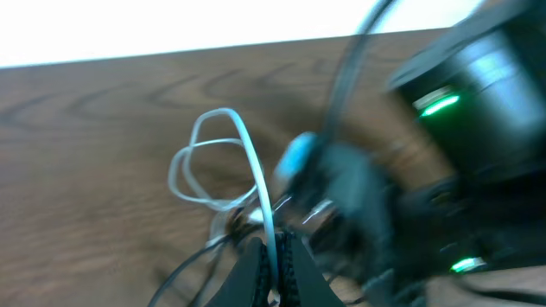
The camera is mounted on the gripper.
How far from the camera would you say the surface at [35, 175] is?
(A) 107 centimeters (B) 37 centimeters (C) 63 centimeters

(B) 37 centimeters

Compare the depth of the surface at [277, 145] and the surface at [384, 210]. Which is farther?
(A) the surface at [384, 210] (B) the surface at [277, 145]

(B) the surface at [277, 145]

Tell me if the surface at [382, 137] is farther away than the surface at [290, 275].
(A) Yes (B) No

(A) Yes

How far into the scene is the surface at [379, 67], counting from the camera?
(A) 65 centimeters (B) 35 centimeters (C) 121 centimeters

(A) 65 centimeters

